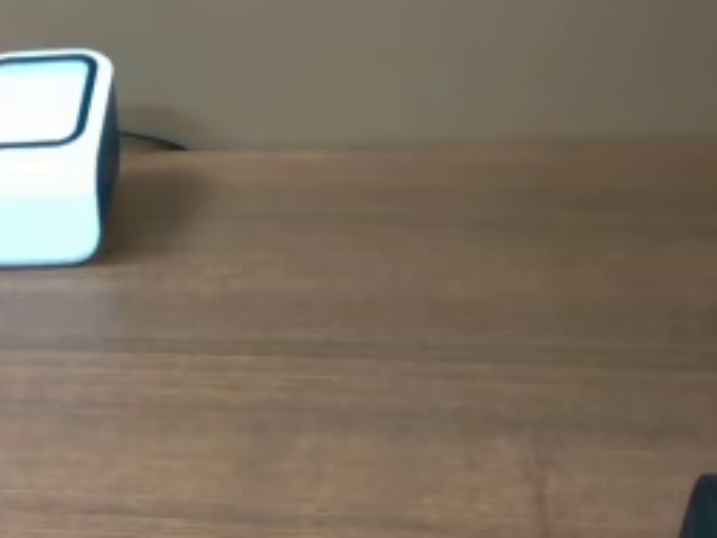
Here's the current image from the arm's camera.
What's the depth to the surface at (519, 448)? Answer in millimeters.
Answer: 378
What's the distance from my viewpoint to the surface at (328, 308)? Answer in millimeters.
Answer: 460
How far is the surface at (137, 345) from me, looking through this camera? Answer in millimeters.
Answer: 434
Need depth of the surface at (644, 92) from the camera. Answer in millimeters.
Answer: 619
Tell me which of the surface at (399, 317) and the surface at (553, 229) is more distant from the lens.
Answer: surface at (553, 229)
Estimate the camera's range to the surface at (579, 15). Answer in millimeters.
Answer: 591
